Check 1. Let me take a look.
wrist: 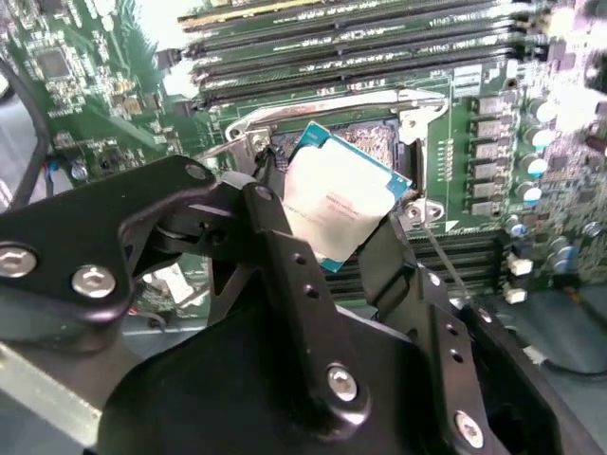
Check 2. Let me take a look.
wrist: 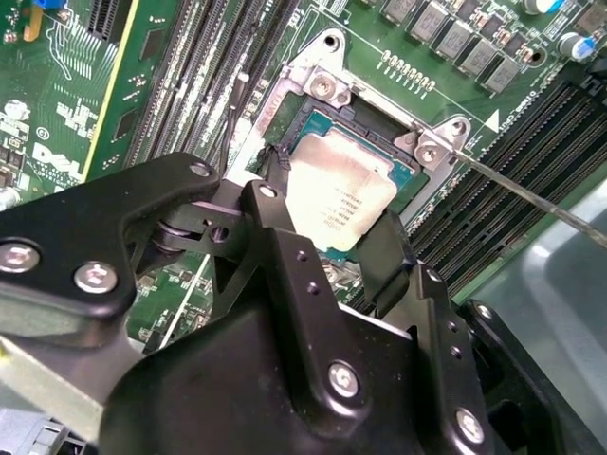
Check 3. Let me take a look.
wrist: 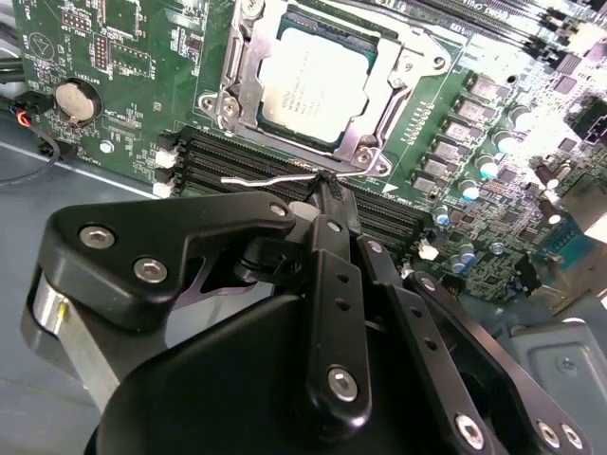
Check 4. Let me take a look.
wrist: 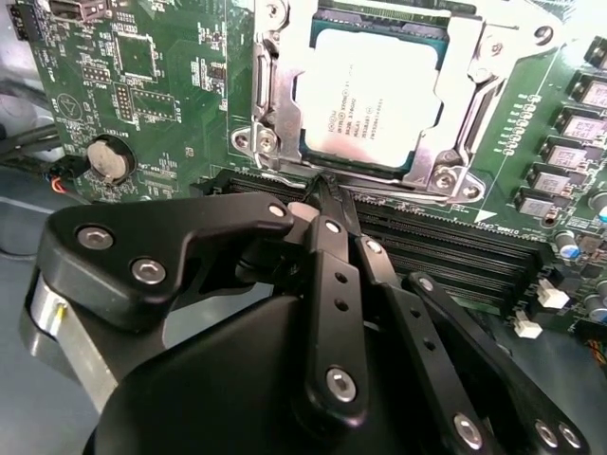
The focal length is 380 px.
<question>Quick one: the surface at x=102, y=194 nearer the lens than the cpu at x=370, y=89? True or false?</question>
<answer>false</answer>
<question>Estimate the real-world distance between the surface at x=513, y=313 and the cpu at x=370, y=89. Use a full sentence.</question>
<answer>The surface at x=513, y=313 and the cpu at x=370, y=89 are 11.5 centimetres apart.</answer>
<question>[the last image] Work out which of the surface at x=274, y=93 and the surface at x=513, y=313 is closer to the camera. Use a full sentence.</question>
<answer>Between the surface at x=274, y=93 and the surface at x=513, y=313, the one closer to the camera is the surface at x=274, y=93.</answer>
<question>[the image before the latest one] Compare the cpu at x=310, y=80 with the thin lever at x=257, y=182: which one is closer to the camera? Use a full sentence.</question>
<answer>Depth-wise, of the cpu at x=310, y=80 and the thin lever at x=257, y=182, the nearer is the cpu.</answer>
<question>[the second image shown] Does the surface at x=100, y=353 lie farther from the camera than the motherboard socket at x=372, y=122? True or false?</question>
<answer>false</answer>
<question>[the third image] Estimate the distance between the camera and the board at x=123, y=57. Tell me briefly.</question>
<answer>The depth of the board at x=123, y=57 is 18.1 centimetres.</answer>
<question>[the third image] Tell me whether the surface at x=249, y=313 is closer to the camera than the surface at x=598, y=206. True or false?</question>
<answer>true</answer>
